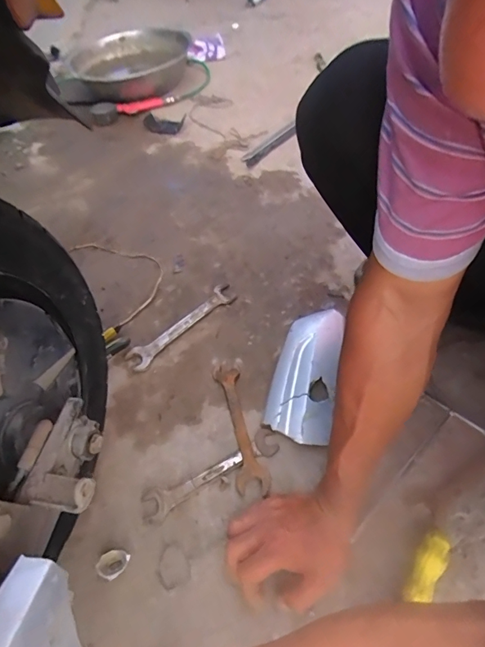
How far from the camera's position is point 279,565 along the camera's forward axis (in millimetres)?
419

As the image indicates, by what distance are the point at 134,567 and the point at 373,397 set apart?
1.109ft

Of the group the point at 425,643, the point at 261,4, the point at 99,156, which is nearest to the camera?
the point at 425,643

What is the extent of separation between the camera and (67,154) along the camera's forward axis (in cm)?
110.6

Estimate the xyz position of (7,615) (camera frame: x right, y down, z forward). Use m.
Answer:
(-0.111, 0.137, 0.192)

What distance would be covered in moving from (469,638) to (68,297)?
0.425 m

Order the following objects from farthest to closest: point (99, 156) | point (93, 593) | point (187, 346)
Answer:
point (99, 156) > point (187, 346) > point (93, 593)

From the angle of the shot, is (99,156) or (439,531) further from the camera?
(99,156)

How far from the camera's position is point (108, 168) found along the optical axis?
3.347 ft

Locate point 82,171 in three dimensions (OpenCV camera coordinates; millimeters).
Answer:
(-386, -367, 989)

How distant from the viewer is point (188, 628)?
17.35 inches

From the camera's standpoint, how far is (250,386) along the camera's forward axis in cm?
60.5

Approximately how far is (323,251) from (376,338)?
39.6 cm

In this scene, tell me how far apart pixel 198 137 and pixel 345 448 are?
902 mm

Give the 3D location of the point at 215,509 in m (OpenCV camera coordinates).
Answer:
(-0.034, 0.233, 0.513)

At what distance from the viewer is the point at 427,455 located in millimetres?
518

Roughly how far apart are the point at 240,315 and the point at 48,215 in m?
0.534

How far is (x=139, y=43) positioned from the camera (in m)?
1.355

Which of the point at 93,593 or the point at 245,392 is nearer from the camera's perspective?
the point at 93,593

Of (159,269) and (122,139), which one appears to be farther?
(122,139)

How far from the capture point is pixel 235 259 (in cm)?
76.5

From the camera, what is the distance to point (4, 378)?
333 millimetres

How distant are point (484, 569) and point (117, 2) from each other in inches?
104.49
